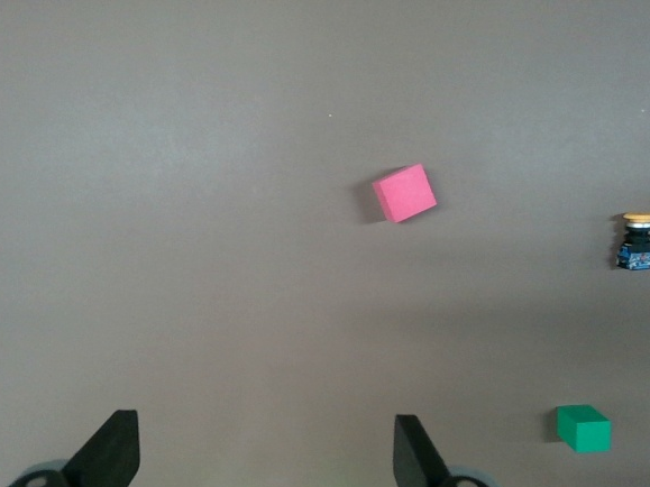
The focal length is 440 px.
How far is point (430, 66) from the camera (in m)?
0.593
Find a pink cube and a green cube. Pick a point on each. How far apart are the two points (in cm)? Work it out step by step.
Pink cube: at (404, 193), depth ≈ 57.3 cm
Green cube: at (584, 426), depth ≈ 64.6 cm
Difference in the image plane ≈ 44.3 cm
Depth difference = 64.6 - 57.3 = 7.3 cm
Total distance = √(difference in the image plane² + depth difference²) = √(44.3² + 7.3²) = 44.9 cm
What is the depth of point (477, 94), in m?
0.598
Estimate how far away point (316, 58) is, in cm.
59.5
